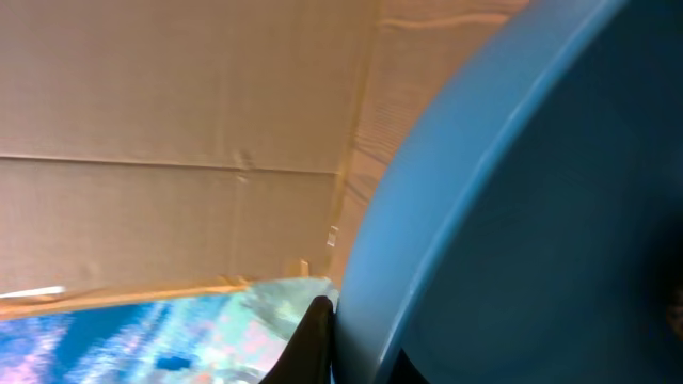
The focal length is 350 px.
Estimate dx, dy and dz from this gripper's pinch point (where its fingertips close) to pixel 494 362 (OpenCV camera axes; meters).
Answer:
(0.059, 0.032, 0.038)

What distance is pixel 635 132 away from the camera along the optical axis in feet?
0.394

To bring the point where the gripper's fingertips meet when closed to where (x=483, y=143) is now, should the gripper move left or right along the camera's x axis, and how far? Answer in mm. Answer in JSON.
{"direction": "right", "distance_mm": 24}

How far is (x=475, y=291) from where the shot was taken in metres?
0.122

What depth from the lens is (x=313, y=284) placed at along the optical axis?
0.702 metres

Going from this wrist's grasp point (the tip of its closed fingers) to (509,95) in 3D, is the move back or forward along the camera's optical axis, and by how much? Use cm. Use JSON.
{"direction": "back", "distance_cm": 3.6}

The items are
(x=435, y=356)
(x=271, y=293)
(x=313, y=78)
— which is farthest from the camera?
(x=271, y=293)

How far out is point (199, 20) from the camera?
1.485 feet

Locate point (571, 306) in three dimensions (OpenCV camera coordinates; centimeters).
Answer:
(9.5, 4.8, 14.4)

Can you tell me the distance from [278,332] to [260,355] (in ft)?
0.197

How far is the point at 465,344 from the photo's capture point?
12.6 cm

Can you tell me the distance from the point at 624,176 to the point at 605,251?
0.033 metres

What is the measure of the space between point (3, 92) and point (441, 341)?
1.749ft

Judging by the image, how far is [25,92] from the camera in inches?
15.89

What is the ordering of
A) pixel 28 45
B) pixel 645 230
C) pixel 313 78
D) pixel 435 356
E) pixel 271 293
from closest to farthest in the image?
pixel 435 356, pixel 645 230, pixel 28 45, pixel 313 78, pixel 271 293

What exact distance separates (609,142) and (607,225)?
0.037 meters

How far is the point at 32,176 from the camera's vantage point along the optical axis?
0.434m

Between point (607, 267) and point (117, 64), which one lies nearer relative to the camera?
point (607, 267)

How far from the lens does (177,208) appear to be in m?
0.531

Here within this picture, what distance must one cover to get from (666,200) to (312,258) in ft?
1.924

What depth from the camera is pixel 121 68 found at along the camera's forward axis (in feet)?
1.430

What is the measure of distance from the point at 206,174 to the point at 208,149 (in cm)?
3.9

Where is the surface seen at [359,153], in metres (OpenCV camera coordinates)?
(0.025, -0.067, 0.592)

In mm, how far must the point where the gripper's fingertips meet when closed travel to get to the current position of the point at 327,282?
622

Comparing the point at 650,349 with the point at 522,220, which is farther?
the point at 650,349

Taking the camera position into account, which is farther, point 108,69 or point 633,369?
point 108,69

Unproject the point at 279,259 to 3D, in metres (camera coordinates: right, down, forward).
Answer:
(-0.121, 0.125, 0.645)
